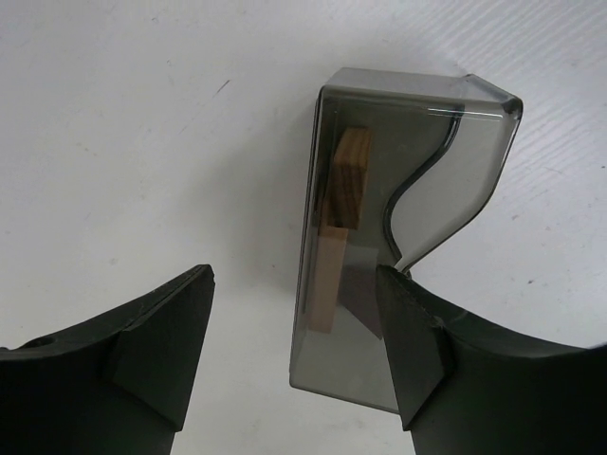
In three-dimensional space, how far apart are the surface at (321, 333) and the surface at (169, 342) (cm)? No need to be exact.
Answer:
8
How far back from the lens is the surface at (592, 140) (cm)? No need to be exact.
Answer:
18
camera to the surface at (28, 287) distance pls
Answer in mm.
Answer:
284
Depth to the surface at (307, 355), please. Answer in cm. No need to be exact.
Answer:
18
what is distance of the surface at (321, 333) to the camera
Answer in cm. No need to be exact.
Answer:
17
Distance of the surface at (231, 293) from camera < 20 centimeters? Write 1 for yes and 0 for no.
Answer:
0
